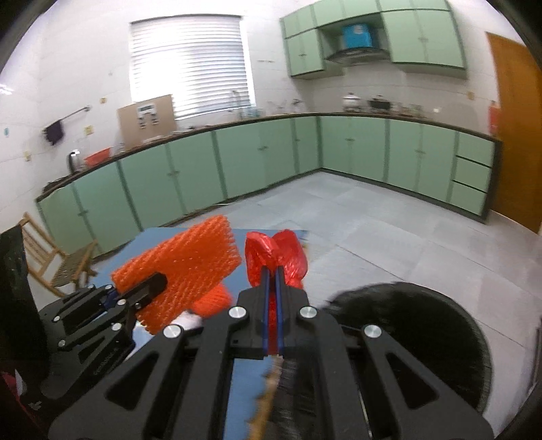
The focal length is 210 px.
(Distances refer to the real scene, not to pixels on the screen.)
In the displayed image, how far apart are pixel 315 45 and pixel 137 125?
217.9cm

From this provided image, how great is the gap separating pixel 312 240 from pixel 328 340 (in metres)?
1.30

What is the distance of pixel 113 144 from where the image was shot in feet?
4.83

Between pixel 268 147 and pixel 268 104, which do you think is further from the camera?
pixel 268 104

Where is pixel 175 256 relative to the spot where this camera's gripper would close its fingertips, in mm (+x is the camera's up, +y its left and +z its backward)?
(6, 86, -36)

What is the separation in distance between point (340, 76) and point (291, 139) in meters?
1.25

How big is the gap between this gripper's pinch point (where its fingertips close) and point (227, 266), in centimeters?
9.7

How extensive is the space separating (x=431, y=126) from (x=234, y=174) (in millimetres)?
1878

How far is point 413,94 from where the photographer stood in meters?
1.56

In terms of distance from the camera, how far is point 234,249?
219 millimetres

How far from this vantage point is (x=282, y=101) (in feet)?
7.97

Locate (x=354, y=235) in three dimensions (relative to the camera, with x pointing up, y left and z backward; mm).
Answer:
(-90, -550, -1323)

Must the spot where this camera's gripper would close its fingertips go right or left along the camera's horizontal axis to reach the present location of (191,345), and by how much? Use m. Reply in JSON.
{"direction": "left", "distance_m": 0.033}

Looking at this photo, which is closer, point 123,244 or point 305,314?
point 305,314

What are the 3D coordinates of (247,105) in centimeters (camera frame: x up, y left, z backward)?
(139.8, 31.2, -220.9)

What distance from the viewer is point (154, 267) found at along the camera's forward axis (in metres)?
0.15

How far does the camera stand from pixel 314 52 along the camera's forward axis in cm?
188.2

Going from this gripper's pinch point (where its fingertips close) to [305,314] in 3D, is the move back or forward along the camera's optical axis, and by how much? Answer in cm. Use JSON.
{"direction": "back", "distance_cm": 5.0}

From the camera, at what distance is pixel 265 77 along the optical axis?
2186 mm

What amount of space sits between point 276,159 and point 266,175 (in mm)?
201

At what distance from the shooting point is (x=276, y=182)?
88.83 inches

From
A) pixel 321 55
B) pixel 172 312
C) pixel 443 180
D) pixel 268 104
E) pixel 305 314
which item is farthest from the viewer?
pixel 268 104

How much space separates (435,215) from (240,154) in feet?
6.06

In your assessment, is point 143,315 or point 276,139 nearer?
point 143,315

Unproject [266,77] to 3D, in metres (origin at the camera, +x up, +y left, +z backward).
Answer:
(1.853, 0.081, -2.193)

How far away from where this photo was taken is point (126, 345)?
8.1 cm

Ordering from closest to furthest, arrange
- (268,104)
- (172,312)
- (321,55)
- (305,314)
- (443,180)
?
(305,314), (172,312), (443,180), (321,55), (268,104)
